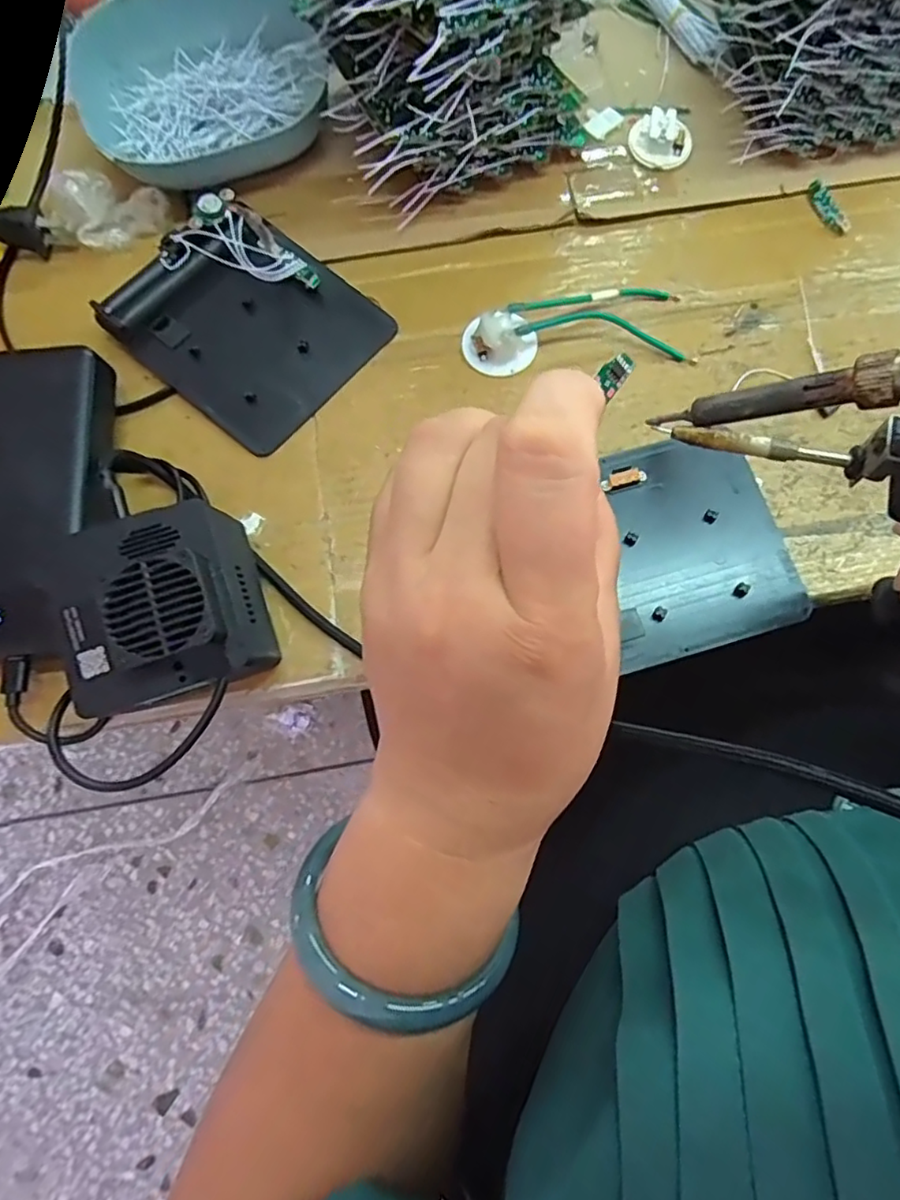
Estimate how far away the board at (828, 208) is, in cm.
38.4
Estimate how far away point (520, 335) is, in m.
0.335
